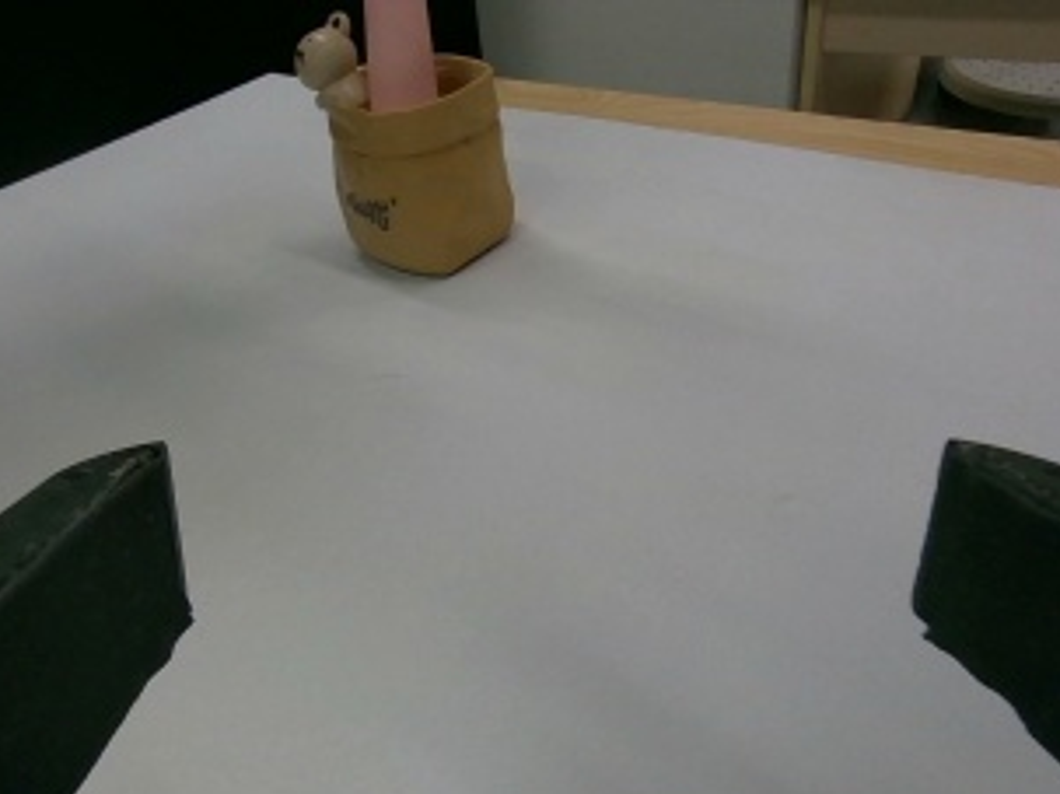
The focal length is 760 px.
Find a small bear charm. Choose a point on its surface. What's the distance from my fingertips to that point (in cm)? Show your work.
Where the fingertips would meet: at (538, 463), depth ≈ 11.2 cm
Small bear charm: at (327, 61), depth ≈ 31.4 cm
Ahead = object depth − fingertip depth = 31.4 − 11.2 = 20.2 cm
Right of the fingertips ≈ -7.1 cm
Down from the fingertips ≈ -15.5 cm
Straight-line distance = √(ahead² + right² + down²) = √(20.2² + (-7.1)² + (-15.5)²) = 26.4 cm
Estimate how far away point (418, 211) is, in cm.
32.7
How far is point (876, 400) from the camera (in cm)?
24.1
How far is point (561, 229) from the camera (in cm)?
36.6
